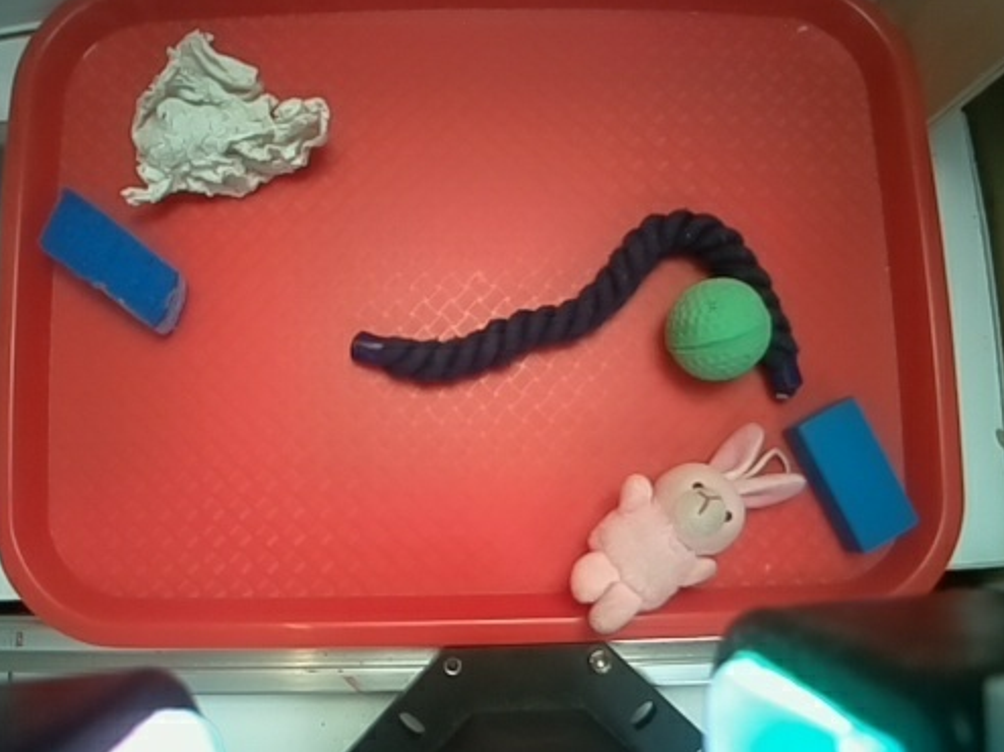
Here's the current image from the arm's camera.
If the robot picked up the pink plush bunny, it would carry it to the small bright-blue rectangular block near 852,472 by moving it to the right in the frame.
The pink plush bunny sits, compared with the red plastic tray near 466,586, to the right in the photo.
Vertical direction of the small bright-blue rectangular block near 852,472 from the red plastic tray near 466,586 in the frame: up
